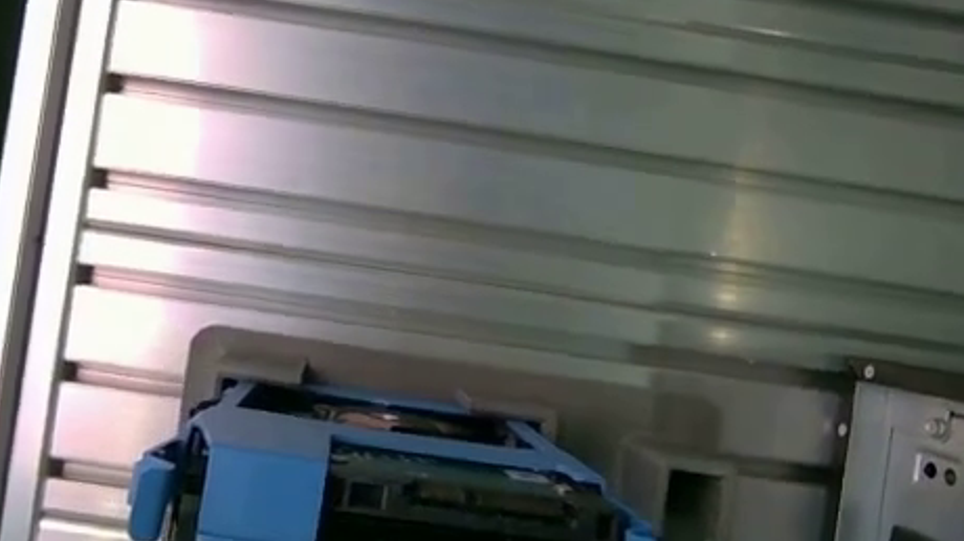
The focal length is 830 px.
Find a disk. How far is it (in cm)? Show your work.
Position in the image: (388, 483)
Endpoints: (148, 449), (650, 524)
Span in the image = sqrt((650 - 148)**2 + (524 - 449)**2) = 508 px
True span ~ 11.4 cm
Depth = focal length * true span / span in the image = 830 * 11.4 / 508 = 18.6 cm
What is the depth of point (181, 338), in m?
0.339
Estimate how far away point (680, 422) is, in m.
0.338
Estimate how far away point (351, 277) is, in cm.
34.1
